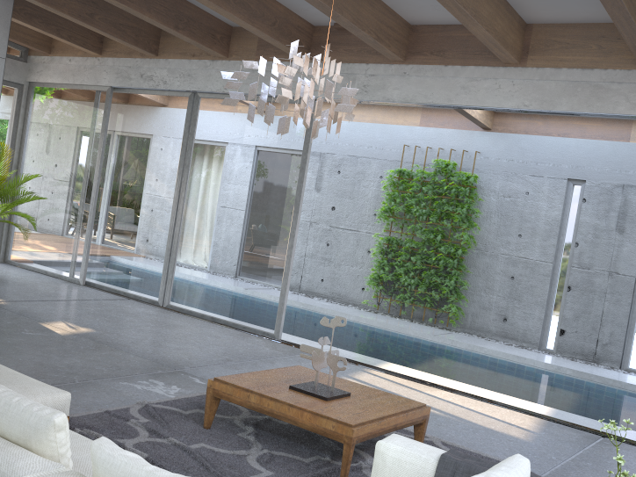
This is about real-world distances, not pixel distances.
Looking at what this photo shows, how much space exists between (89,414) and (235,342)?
11.0 feet

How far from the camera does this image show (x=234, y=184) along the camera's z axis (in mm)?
9237

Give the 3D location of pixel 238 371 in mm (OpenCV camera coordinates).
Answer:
(-711, 1183, 6930)

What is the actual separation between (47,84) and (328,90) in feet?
26.4

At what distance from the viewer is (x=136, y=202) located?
10.1 meters

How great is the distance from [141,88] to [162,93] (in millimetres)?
327

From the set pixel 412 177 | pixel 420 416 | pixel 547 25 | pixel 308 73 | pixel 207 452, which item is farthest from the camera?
pixel 412 177

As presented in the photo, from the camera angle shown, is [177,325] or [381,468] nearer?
[381,468]

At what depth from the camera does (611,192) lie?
1095cm

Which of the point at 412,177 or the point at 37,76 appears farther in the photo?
the point at 412,177

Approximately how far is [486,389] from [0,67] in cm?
637

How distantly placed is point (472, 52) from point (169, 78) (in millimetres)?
3985

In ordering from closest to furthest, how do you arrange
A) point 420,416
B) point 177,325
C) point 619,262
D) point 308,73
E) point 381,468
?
point 381,468 < point 308,73 < point 420,416 < point 177,325 < point 619,262

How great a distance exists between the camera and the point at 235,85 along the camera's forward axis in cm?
444

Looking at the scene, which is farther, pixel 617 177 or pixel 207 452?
pixel 617 177

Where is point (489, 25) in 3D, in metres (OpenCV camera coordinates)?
(1.43, -1.78, 6.58)

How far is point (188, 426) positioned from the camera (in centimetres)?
506

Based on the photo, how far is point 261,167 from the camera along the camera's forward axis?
9.04 metres

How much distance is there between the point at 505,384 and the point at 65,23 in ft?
22.9

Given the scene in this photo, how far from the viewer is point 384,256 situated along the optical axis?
493 inches

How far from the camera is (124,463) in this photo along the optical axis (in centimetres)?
253

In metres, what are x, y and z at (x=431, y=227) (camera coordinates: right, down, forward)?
(1.74, -0.16, 12.12)

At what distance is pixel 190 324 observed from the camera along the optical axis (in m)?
8.86
